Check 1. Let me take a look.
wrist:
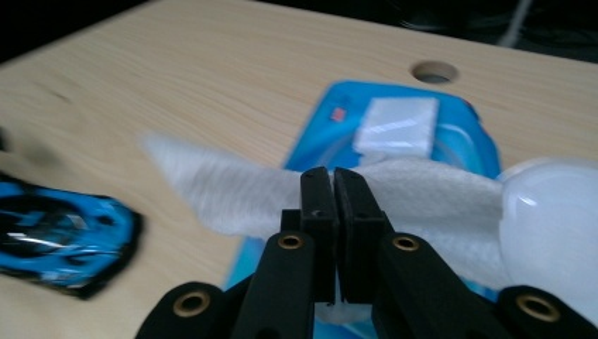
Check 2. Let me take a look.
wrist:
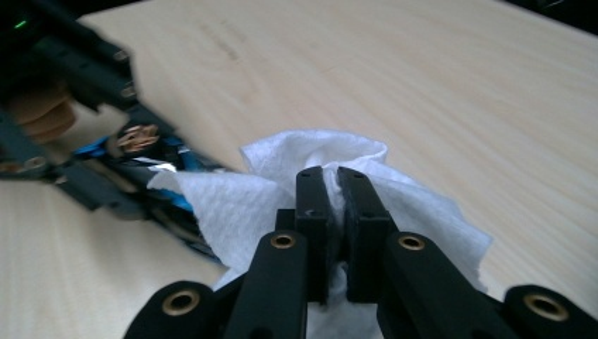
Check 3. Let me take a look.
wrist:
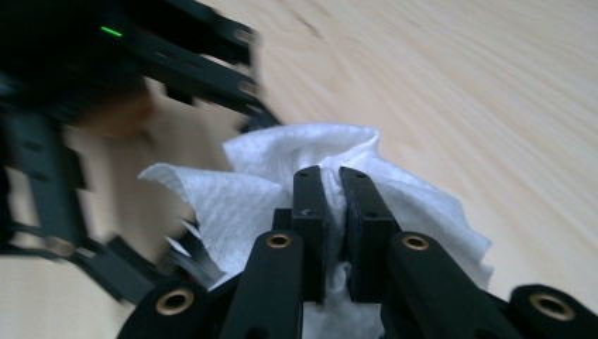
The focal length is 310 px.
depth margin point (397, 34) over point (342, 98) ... 1.7 in
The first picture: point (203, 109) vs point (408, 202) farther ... point (203, 109)
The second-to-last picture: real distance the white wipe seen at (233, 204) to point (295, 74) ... 9.1 in
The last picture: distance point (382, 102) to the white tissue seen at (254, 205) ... 5.9 in
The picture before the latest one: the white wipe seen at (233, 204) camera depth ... 3.5 in
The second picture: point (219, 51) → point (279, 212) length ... 11.2 in
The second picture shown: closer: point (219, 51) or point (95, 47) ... point (95, 47)
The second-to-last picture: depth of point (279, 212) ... 3.4 in
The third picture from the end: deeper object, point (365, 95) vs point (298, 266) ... point (365, 95)
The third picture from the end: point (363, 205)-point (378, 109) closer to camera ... point (363, 205)
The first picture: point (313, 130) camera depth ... 7.7 in
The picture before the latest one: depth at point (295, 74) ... 11.6 in
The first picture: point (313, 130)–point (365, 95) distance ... 1.6 in
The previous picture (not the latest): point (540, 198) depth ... 7.8 in
